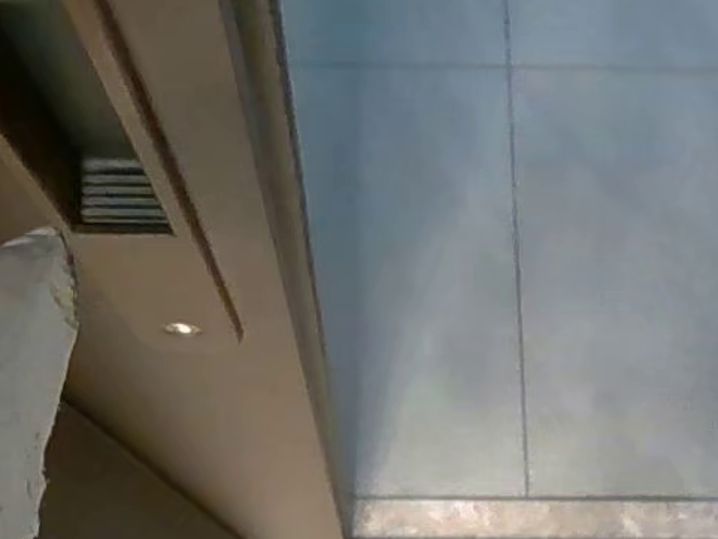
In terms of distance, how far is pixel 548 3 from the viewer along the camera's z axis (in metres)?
1.381

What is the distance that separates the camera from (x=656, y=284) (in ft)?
4.086

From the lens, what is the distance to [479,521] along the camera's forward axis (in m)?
1.148

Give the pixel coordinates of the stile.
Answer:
(214,387)

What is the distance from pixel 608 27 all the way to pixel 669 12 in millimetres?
92

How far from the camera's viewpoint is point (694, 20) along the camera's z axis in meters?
1.372

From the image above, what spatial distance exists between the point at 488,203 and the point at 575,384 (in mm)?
263

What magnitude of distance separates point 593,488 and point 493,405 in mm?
157

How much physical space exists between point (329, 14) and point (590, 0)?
37.2 centimetres

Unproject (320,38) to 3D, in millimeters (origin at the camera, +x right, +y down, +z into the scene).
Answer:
(-57, -325, 1361)

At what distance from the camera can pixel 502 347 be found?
3.998 ft

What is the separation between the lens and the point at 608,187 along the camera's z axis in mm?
1290

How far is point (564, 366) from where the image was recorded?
121.1cm

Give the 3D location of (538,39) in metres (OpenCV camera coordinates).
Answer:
(0.248, -0.323, 1.362)

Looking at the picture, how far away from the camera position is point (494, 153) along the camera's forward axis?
1.306 metres
